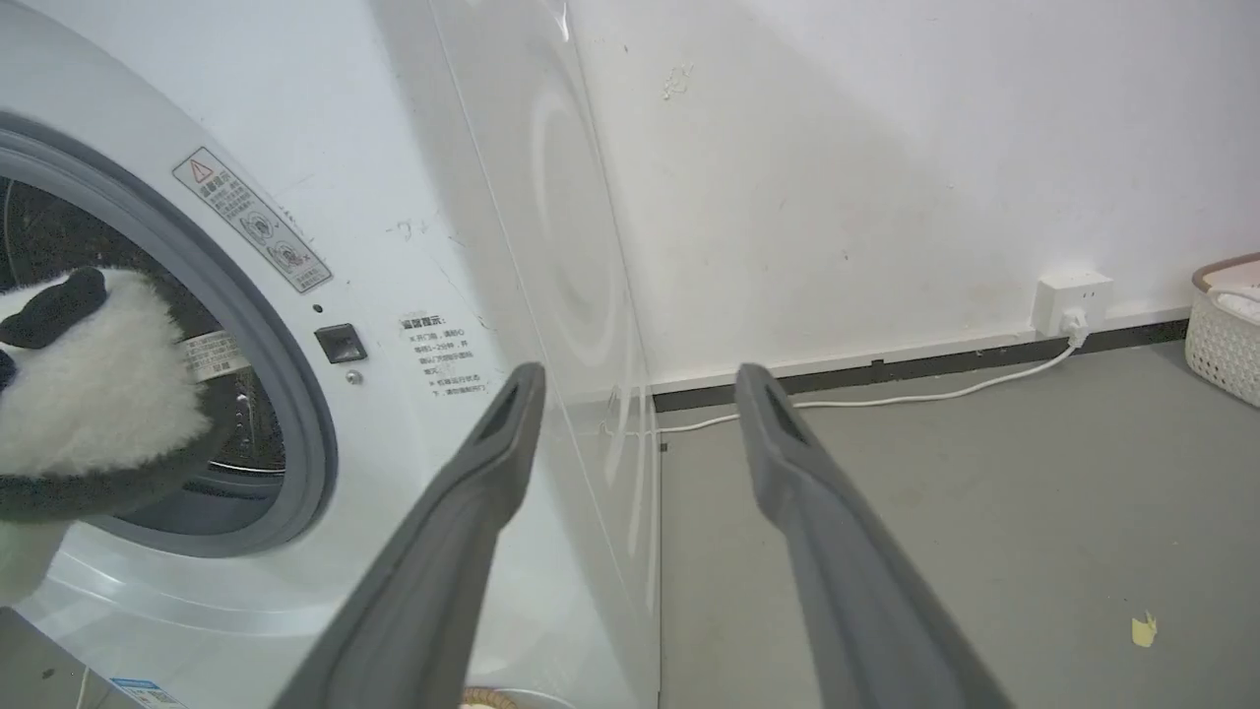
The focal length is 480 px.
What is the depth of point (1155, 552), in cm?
51.1
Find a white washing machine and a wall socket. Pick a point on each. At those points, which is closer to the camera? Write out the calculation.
White washing machine: pixel (326, 154), depth: about 20.0 cm
Wall socket: pixel (1069, 291), depth: about 73.0 cm
Compare the depths: 20.0 < 73.0
Closer to the camera: white washing machine
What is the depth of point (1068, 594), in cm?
50.1
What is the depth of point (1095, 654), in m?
0.448
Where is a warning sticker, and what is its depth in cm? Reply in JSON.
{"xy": [208, 178], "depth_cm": 22.8}
